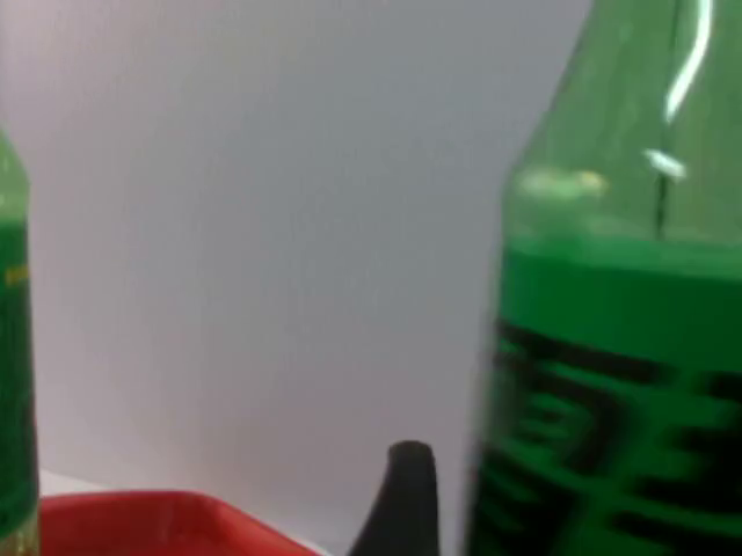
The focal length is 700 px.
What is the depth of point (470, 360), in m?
0.28
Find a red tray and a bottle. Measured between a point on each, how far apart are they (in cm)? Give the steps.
Red tray: pixel (111, 524), depth ≈ 30.4 cm
Bottle: pixel (21, 533), depth ≈ 28.2 cm
Gap in the image plane ≈ 2.8 cm
Depth gap = 30.4 − 28.2 = 2.2 cm
Distance = √(gap in the image plane² + depth gap²) = √(2.8² + 2.2²) = 3.6 cm
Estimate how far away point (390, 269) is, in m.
0.29
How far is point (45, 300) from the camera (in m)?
0.38
